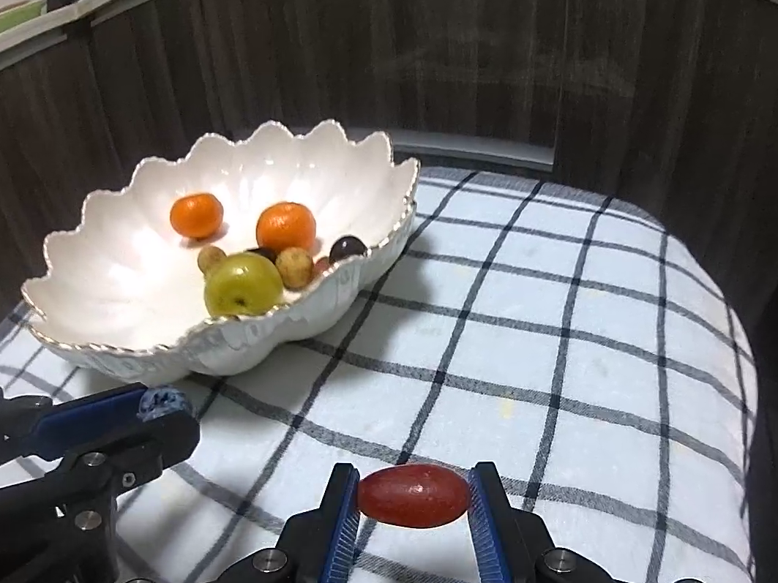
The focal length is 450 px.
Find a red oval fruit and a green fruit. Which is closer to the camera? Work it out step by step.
Red oval fruit: pixel (408, 496), depth ≈ 10.7 cm
Green fruit: pixel (242, 284), depth ≈ 23.5 cm
Depths: 10.7 < 23.5
Closer: red oval fruit
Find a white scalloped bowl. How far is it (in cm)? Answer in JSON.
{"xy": [116, 304], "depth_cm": 28.1}
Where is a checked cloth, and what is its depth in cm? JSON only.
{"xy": [543, 334], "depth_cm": 25.7}
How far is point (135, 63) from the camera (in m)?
0.64
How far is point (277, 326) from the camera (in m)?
0.20
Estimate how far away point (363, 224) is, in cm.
31.6
